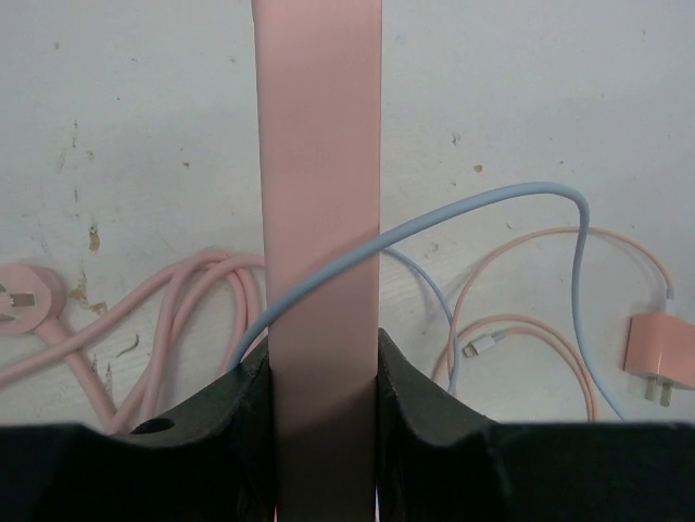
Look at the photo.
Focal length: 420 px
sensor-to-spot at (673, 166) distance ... 34.4 centimetres
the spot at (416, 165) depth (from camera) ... 29.5 centimetres
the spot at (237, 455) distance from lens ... 8.1 centimetres
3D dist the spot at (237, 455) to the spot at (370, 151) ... 6.7 centimetres
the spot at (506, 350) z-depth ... 28.2 centimetres
